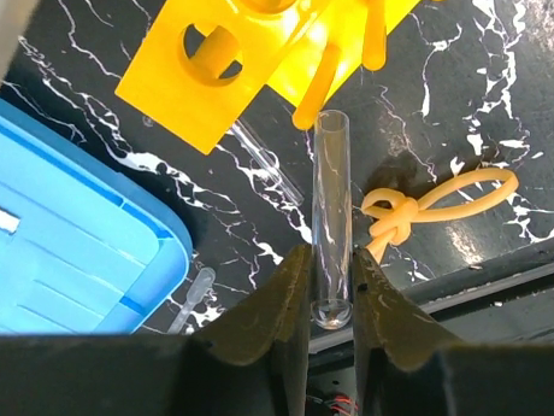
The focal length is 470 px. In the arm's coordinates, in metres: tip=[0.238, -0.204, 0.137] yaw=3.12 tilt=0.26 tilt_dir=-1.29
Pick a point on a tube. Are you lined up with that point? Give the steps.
Tube: at (331, 199)
Going straight down, the gripper lands at: (331, 252)
Offset right in the image ~ -0.001 m
Offset up in the image ~ 0.015 m
Image right, in the arm's axes = (cos(yaw), sin(yaw)) = (cos(3.12), sin(3.12)) = (-1.000, 0.022)
Image up, in the arm's axes = (-sin(yaw), cos(yaw)) = (-0.022, -1.000)
Move = offset right * image right + offset up * image up = -0.001 * (-1.000, 0.022) + 0.015 * (-0.022, -1.000) = (0.001, -0.015) m
Target = tip + move = (0.238, -0.204) + (0.001, -0.015) = (0.239, -0.219) m
Distance to move = sqrt(0.001**2 + (-0.015)**2) = 0.015 m
Lined up (within 0.02 m)? 0.015 < 0.02, so yes
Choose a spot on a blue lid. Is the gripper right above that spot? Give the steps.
Blue lid: at (64, 247)
Going straight down, the gripper lands at: (331, 252)
Offset right in the image ~ -0.203 m
Offset up in the image ~ -0.126 m
Image right, in the arm's axes = (cos(yaw), sin(yaw)) = (cos(3.12), sin(3.12)) = (-1.000, 0.022)
Image up, in the arm's axes = (-sin(yaw), cos(yaw)) = (-0.022, -1.000)
Move = offset right * image right + offset up * image up = -0.203 * (-1.000, 0.022) + (-0.126) * (-0.022, -1.000) = (0.206, 0.122) m
Target = tip + move = (0.238, -0.204) + (0.206, 0.122) = (0.444, -0.082) m
Distance to move = sqrt(0.206**2 + 0.122**2) = 0.239 m
Lined up (within 0.02 m)? 0.239 >= 0.02, so no
